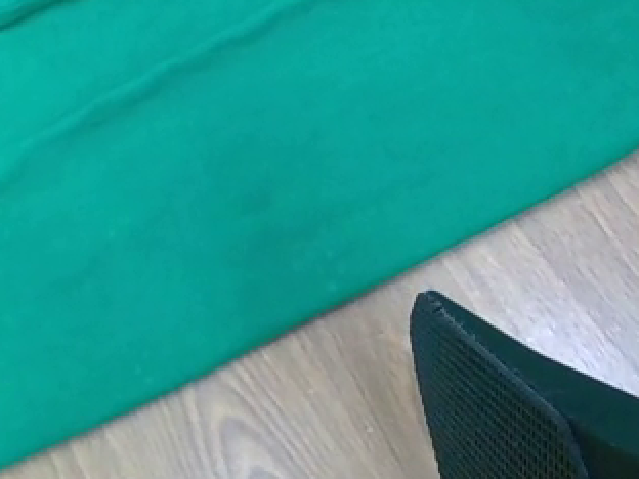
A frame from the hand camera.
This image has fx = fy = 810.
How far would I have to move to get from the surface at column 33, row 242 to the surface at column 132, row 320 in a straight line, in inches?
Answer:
2.0in.
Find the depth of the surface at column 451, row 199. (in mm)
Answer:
286mm.
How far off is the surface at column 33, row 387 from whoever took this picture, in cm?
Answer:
29.6cm.
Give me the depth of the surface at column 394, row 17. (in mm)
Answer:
294mm.
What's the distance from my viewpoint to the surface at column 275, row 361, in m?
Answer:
0.289m.
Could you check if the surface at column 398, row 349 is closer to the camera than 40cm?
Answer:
Yes.
